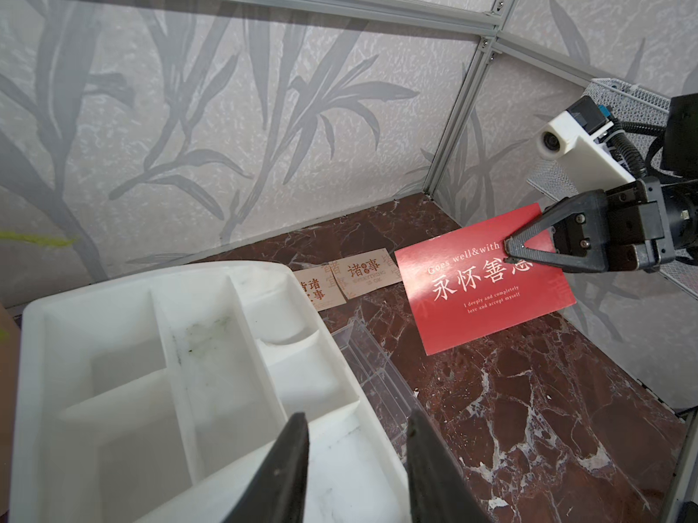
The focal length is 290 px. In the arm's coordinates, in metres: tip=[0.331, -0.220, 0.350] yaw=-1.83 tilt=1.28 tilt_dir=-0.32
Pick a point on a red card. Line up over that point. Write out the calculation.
Red card: pixel (473, 295)
Where the gripper would land: (316, 504)
Error right in the picture ≈ 0.128 m
Error up in the picture ≈ 0.143 m
Picture right, in the arm's axes = (cos(yaw), sin(yaw)) = (cos(-1.83), sin(-1.83)) = (-0.256, -0.967)
Picture up, in the arm's axes = (-sin(yaw), cos(yaw)) = (0.967, -0.256)
Move = error right × picture right + error up × picture up = 0.128 × (-0.256, -0.967) + 0.143 × (0.967, -0.256) = (0.106, -0.160) m
Goal = tip + move = (0.331, -0.220) + (0.106, -0.160) = (0.437, -0.380) m
Length of the move = √(0.106² + (-0.160)²) = 0.192 m
Lined up already (within 0.02 m)? 0.192 ≥ 0.02, so no
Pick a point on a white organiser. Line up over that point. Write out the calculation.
White organiser: pixel (171, 362)
Where the gripper would land: (316, 504)
Error right in the picture ≈ -0.100 m
Error up in the picture ≈ 0.055 m
Picture right, in the arm's axes = (cos(yaw), sin(yaw)) = (cos(-1.83), sin(-1.83)) = (-0.256, -0.967)
Picture up, in the arm's axes = (-sin(yaw), cos(yaw)) = (0.967, -0.256)
Move = error right × picture right + error up × picture up = -0.100 × (-0.256, -0.967) + 0.055 × (0.967, -0.256) = (0.079, 0.083) m
Goal = tip + move = (0.331, -0.220) + (0.079, 0.083) = (0.410, -0.137) m
Length of the move = √(0.079² + 0.083²) = 0.115 m
Lined up already (within 0.02 m)? 0.115 ≥ 0.02, so no
